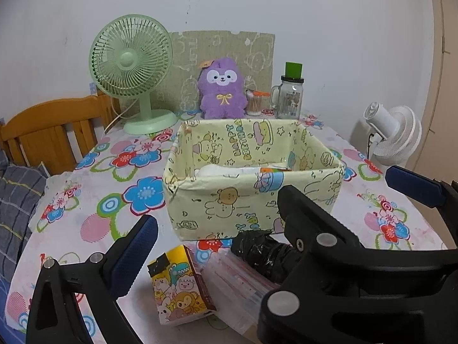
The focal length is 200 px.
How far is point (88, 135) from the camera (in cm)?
60.3
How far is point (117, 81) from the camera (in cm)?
37.2
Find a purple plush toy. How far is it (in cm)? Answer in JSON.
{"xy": [220, 82], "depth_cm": 53.9}
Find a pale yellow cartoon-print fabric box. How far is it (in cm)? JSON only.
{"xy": [204, 207], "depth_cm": 18.9}
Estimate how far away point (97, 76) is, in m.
0.358
